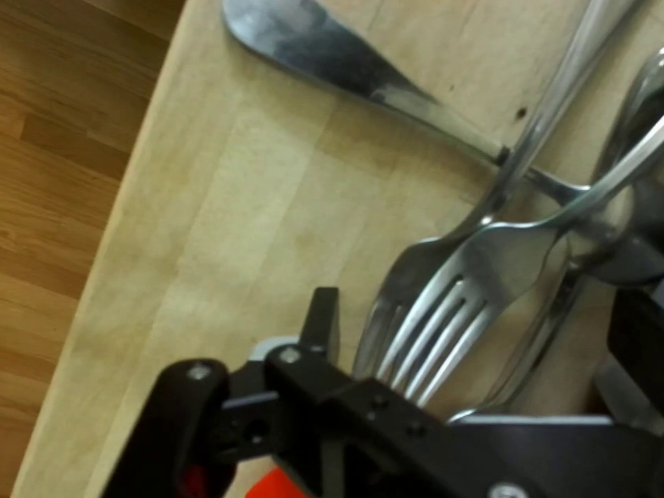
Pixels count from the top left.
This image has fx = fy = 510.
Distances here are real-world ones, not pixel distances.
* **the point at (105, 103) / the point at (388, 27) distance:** 993mm
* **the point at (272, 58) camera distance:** 136mm
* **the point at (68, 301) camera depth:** 1144mm
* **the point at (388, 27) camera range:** 137mm
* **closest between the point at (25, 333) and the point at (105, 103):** The point at (105, 103)
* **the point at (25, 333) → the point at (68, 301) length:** 122mm
